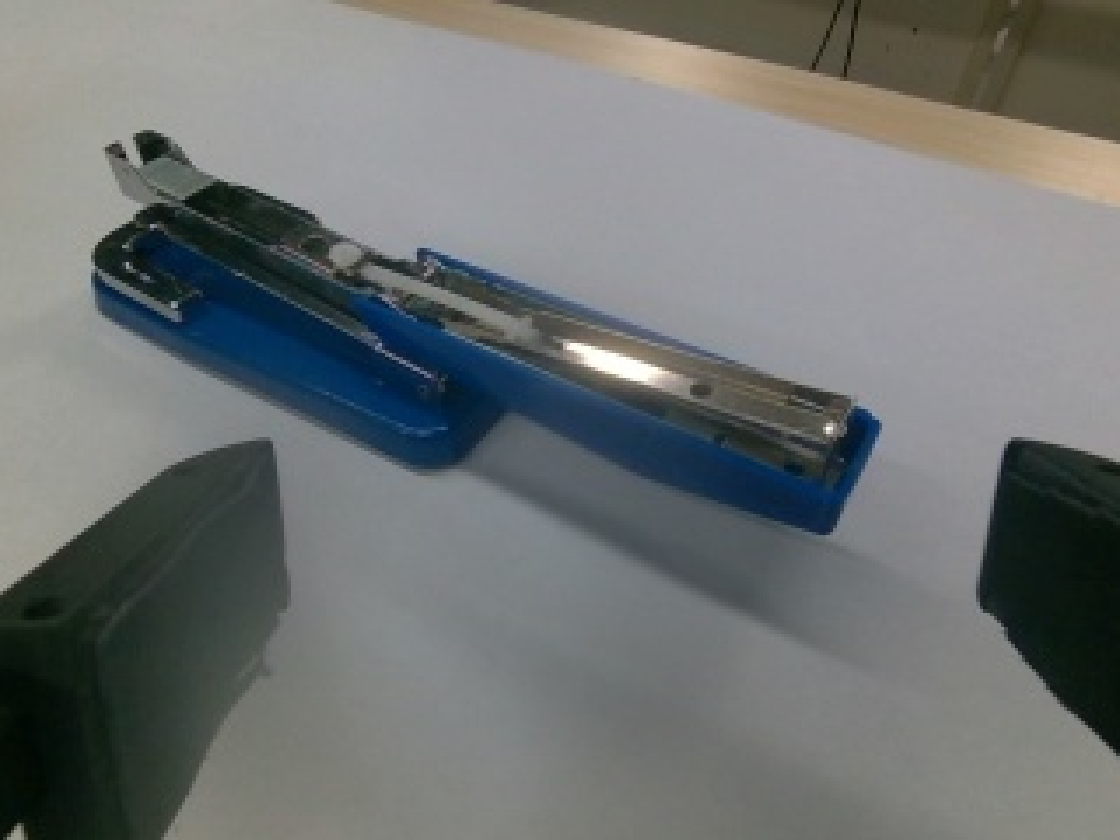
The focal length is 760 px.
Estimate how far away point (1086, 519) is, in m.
0.075
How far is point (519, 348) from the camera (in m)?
0.159
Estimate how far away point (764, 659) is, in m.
0.145
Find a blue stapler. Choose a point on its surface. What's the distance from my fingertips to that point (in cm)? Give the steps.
Where the fingertips would meet: at (622, 463), depth ≈ 11.2 cm
Blue stapler: at (407, 348), depth ≈ 17.4 cm
Forward = object depth − fingertip depth = 17.4 − 11.2 = 6.2 cm
Right of the fingertips ≈ -4.4 cm
Down from the fingertips ≈ -2.3 cm
Total distance = √(forward² + right² + down²) = √(6.2² + (-4.4)² + (-2.3)²) = 7.9 cm
